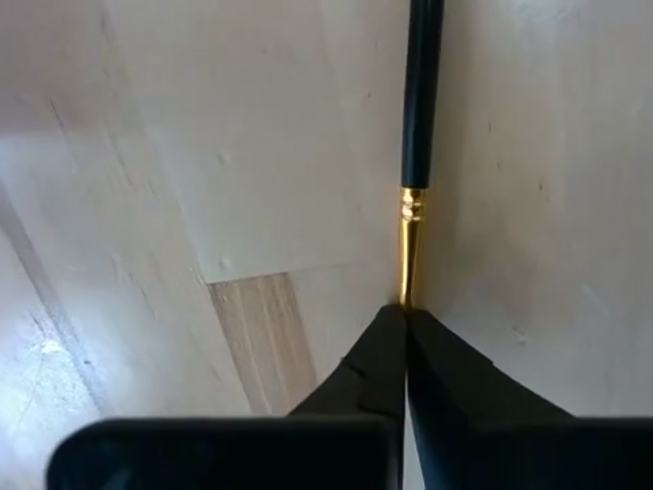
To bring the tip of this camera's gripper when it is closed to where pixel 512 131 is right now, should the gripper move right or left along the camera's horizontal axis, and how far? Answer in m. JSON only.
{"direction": "right", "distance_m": 0.018}

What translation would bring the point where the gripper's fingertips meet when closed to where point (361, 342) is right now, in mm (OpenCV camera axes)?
(-13, -1, -24)

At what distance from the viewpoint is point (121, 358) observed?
125mm

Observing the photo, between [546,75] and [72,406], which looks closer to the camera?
[546,75]

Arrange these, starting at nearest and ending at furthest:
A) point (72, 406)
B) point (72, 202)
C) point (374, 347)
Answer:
point (374, 347)
point (72, 202)
point (72, 406)

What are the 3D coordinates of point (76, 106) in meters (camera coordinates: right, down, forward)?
(-0.053, -0.029, 0.098)

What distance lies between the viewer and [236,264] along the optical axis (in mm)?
108

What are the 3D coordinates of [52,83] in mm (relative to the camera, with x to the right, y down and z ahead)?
(-57, -34, 97)

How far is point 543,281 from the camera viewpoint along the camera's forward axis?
98 mm

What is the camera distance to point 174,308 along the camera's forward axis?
0.380 feet

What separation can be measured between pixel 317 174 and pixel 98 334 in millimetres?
76

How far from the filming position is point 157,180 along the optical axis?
0.336ft

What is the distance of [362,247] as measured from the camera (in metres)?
0.099

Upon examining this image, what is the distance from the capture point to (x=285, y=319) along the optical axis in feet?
0.367

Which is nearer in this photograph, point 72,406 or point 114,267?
point 114,267

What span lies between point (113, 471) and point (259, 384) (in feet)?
0.287

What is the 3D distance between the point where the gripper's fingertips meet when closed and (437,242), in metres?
0.025

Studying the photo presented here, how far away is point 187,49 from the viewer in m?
0.090

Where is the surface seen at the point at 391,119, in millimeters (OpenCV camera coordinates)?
(13, -25, 86)

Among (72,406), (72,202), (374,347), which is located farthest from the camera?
(72,406)

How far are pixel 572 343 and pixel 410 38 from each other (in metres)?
0.080

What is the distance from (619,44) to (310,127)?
2.39 inches

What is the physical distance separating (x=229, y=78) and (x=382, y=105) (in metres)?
0.032

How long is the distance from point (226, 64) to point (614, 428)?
3.44 inches

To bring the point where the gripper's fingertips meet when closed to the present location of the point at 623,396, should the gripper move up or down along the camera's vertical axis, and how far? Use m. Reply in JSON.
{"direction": "down", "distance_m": 0.020}

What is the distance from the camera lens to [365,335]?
8.8 cm
